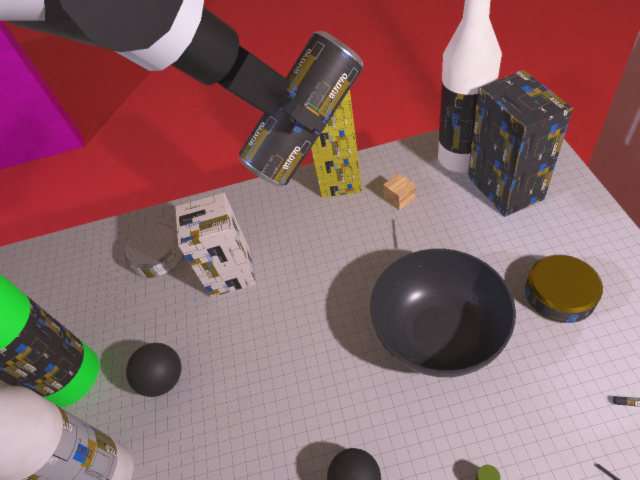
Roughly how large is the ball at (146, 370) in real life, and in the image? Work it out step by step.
Real size ≈ 6.3 cm
Endpoints: (126, 370), (180, 370)
Apparent size = 180 - 126 = 54 px
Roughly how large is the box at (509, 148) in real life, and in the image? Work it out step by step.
Real size ≈ 18.2 cm
Endpoints: (493, 203), (532, 77)
Apparent size = √((532 - 493)² + (203 - 77)²) = 132 px
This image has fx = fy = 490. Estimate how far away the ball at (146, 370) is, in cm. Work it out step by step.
Depth = focal length · real size / apparent size = 490 · 6.3 / 54 = 57.2 cm
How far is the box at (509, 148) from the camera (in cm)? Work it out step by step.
Depth = focal length · real size / apparent size = 490 · 18.2 / 132 = 67.6 cm
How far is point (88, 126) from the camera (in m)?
2.104
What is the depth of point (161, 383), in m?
0.593
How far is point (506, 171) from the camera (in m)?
0.666
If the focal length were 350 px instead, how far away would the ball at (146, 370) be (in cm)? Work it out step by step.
Depth = focal length · real size / apparent size = 350 · 6.3 / 54 = 40.8 cm
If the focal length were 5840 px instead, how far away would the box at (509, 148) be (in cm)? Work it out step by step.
Depth = focal length · real size / apparent size = 5840 · 18.2 / 132 = 805.2 cm
